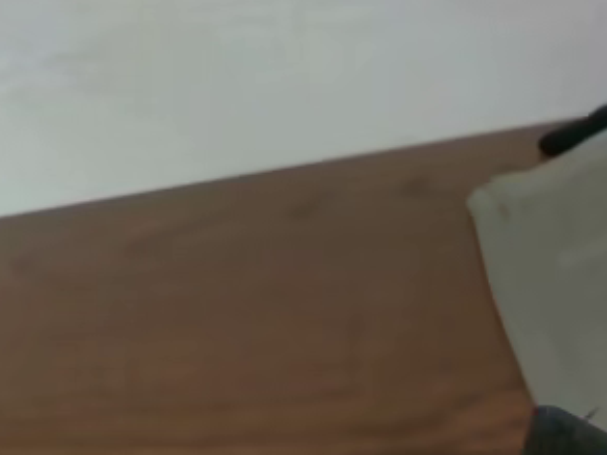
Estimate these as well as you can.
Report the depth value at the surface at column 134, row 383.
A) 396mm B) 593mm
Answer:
A)
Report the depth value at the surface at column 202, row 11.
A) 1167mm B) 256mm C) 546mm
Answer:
C)
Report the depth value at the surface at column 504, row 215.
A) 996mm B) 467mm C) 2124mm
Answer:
B)
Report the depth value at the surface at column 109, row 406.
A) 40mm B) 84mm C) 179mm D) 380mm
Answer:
D)
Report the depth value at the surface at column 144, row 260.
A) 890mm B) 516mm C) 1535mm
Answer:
B)
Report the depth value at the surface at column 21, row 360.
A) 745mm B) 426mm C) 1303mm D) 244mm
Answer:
B)
